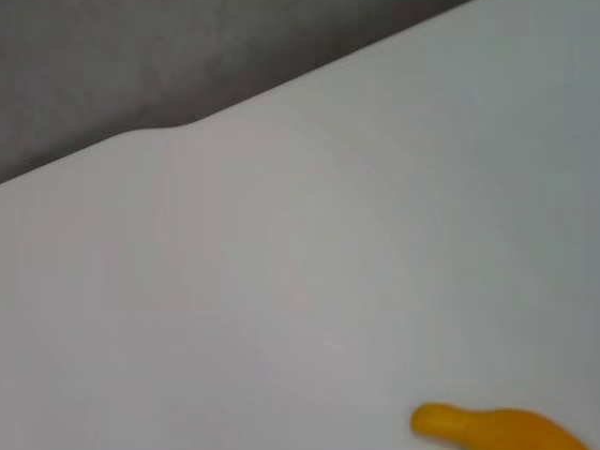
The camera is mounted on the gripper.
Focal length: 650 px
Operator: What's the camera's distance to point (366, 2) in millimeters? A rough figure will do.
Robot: 538
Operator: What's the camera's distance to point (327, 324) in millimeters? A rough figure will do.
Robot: 356
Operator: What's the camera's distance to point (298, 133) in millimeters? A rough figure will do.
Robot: 469
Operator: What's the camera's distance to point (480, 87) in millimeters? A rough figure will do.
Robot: 470
